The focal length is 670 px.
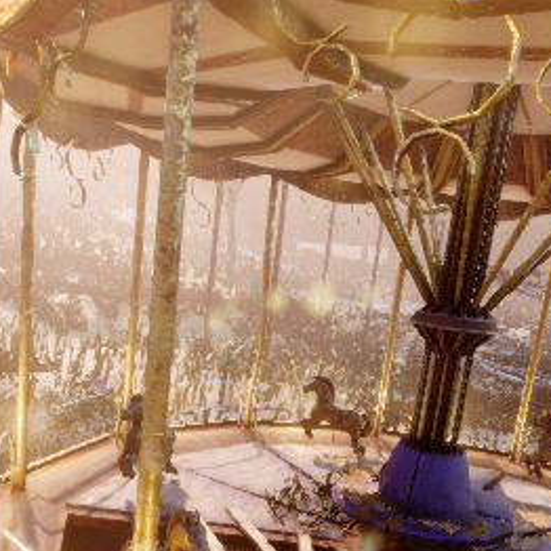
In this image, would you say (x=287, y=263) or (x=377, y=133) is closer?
(x=377, y=133)

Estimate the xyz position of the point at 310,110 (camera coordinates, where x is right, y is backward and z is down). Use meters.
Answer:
(0.32, -6.53, -1.40)

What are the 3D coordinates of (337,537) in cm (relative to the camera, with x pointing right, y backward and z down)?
(59, -596, 247)

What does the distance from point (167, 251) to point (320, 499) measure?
4774 millimetres

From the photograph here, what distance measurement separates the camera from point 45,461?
6.66 meters

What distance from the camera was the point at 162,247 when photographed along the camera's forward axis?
262 cm

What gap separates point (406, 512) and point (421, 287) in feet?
6.21

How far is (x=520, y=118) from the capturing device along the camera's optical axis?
668 cm

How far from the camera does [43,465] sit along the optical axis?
6.67 meters

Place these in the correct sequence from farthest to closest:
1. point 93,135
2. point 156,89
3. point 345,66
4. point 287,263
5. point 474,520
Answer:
point 287,263
point 93,135
point 474,520
point 156,89
point 345,66

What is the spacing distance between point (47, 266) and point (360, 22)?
98.8 ft

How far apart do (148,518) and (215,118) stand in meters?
3.79

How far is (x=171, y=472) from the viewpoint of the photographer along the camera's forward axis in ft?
22.7

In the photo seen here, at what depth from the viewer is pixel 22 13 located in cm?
289

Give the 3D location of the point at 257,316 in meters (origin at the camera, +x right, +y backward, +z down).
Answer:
(-0.76, -28.89, 1.95)

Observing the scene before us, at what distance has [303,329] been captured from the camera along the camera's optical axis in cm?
2920

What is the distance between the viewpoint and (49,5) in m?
2.85

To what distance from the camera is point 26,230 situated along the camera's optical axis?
5898 mm

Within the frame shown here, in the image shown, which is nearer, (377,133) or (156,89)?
(156,89)

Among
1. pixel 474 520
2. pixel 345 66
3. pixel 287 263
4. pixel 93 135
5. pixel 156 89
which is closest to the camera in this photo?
pixel 345 66

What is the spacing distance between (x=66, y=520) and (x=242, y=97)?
3851 millimetres

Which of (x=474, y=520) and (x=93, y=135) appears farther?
(x=93, y=135)

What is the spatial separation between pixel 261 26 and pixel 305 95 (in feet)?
10.3
